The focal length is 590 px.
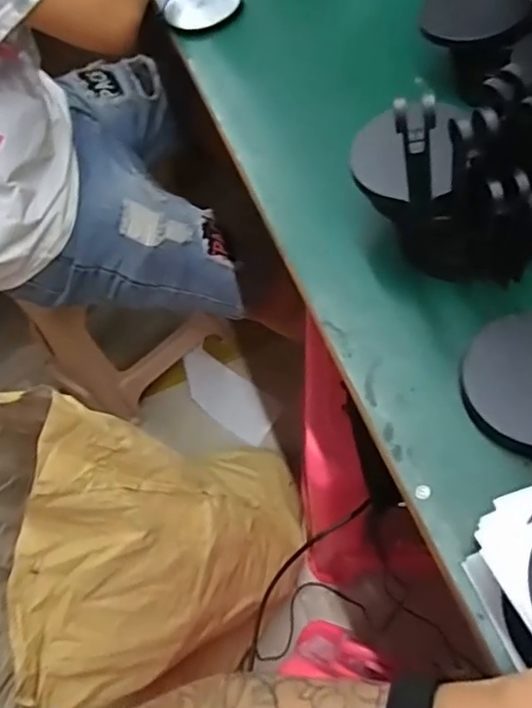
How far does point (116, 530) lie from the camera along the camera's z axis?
714 millimetres

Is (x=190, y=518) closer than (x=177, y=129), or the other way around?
(x=190, y=518)

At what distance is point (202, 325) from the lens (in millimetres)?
1208

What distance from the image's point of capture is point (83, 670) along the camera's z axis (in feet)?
2.29

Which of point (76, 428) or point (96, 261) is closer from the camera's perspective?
point (76, 428)

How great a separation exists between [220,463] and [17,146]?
61.9 centimetres

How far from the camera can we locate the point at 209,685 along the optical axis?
381mm

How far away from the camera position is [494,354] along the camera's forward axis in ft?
1.38

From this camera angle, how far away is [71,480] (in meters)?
0.66

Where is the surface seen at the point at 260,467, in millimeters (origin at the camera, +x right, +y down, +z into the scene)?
(-10, 196, 1073)

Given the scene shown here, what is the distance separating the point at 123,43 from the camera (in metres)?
0.63

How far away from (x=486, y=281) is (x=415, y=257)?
0.06 meters

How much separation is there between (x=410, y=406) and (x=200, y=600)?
1.566ft

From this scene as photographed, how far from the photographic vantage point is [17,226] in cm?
73.5

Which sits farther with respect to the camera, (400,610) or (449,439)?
(400,610)

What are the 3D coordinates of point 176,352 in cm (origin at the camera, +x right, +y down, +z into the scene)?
(-18.1, -0.8, 120.9)

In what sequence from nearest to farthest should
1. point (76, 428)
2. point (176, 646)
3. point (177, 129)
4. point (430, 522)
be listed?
point (430, 522), point (76, 428), point (176, 646), point (177, 129)

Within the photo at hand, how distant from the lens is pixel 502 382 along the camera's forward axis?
413 mm

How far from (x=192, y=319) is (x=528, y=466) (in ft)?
2.83

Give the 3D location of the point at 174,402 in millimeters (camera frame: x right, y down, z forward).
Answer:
(-197, 99, 1289)

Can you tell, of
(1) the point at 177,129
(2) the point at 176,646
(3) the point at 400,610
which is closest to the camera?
(2) the point at 176,646

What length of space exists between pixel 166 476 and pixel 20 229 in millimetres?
362

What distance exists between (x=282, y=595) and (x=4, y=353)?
899mm
